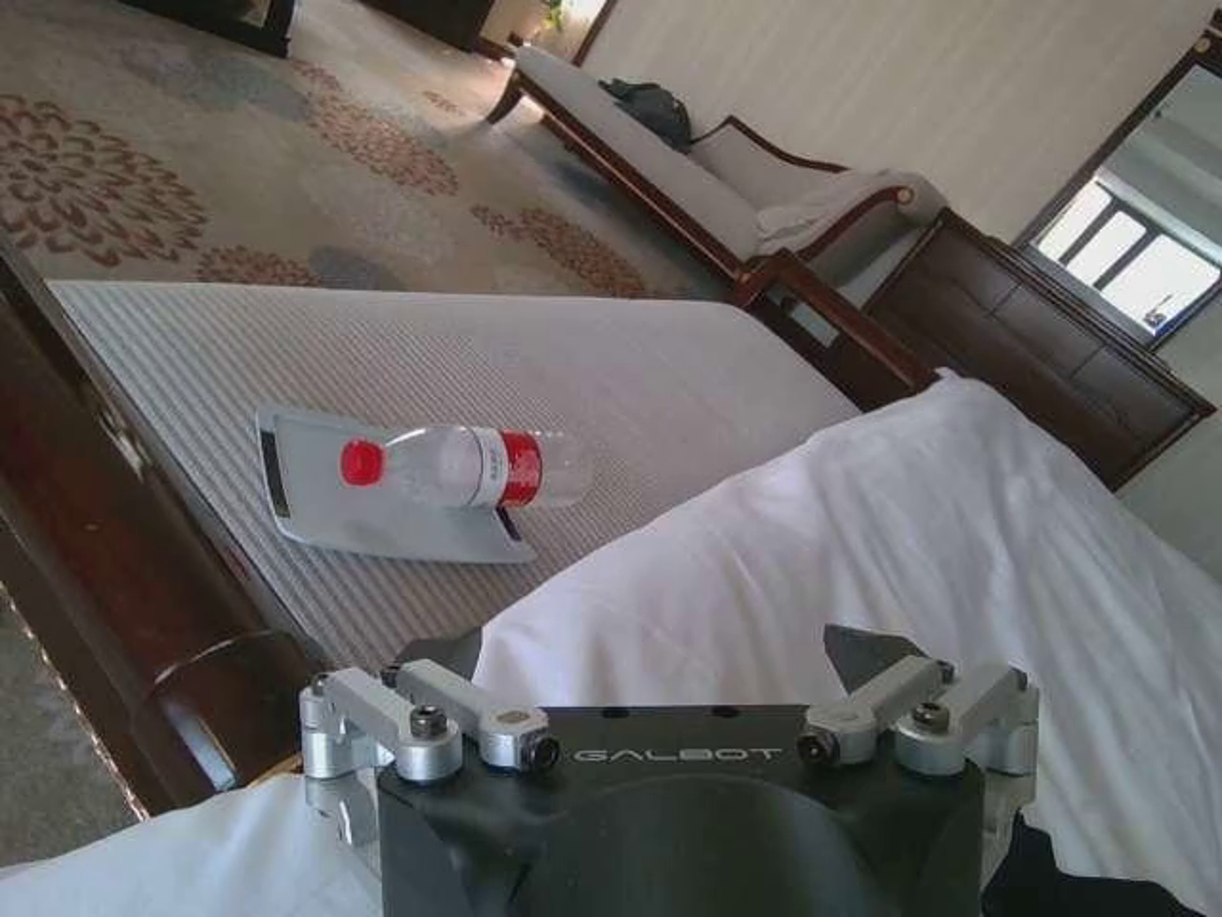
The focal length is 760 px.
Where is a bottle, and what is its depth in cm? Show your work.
Position in the image: (447, 467)
Edge pixels: (465, 506), (466, 427)
Apparent size = √((466 − 465)² + (506 − 427)²) = 79 px
Real size ≈ 6.0 cm
Depth = focal length × real size / apparent size = 760 × 6.0 / 79 = 57.7 cm
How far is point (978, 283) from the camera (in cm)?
284.5
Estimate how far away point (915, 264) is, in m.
2.947
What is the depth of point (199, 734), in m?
0.243
